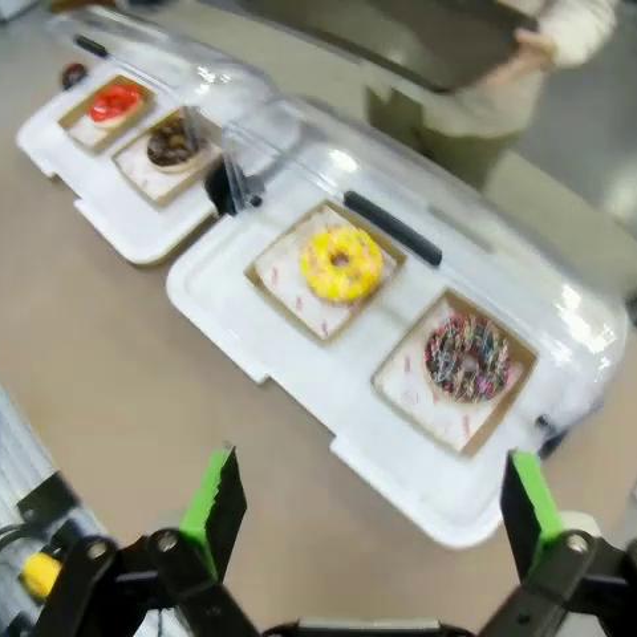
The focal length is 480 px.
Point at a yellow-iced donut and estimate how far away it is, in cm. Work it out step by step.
Location: (341, 262)
Endpoints: (308, 281), (377, 246)
Apparent size = √((377 − 308)² + (281 − 246)²) = 77 px
Actual size ≈ 8.9 cm
Depth = focal length × actual size / apparent size = 480 × 8.9 / 77 = 55.5 cm
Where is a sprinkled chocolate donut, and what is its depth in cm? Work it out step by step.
Location: (469, 364)
Endpoints: (437, 328), (500, 390)
Apparent size = √((500 − 437)² + (390 − 328)²) = 88 px
Actual size ≈ 9.5 cm
Depth = focal length × actual size / apparent size = 480 × 9.5 / 88 = 51.8 cm
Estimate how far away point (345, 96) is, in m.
1.82
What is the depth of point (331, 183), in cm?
39.6
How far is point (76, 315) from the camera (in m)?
0.56
